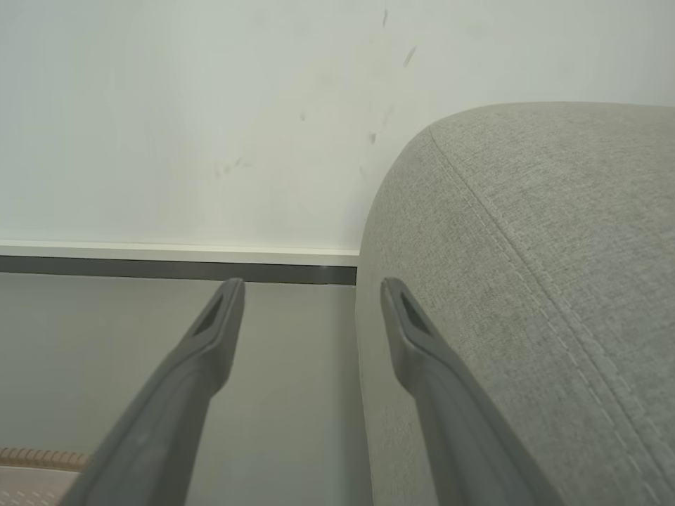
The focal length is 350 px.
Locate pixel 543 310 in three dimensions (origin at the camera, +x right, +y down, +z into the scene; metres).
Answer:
(0.077, 0.022, 0.127)

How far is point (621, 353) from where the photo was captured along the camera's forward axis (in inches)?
4.04

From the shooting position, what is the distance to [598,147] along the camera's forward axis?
187 mm

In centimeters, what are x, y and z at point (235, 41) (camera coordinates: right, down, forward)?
(-11.4, -23.6, 39.0)

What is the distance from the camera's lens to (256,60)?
0.40m

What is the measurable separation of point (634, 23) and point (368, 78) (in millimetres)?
296

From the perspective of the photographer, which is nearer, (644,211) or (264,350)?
(644,211)

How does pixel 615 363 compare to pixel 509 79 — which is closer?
pixel 615 363

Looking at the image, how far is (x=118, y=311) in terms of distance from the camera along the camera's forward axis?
0.51 metres

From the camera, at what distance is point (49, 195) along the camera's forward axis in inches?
19.18

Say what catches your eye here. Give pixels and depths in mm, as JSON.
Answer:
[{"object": "dark skirting strip", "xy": [84, 266], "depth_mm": 557}]

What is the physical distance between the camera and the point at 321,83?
0.42 m

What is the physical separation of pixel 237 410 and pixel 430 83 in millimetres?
457

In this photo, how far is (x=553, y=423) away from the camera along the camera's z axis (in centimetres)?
10.3

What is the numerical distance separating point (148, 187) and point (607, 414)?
54.3 centimetres

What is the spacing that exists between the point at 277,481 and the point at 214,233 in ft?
1.17

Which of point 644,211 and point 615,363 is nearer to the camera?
point 615,363

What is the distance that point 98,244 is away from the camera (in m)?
0.53
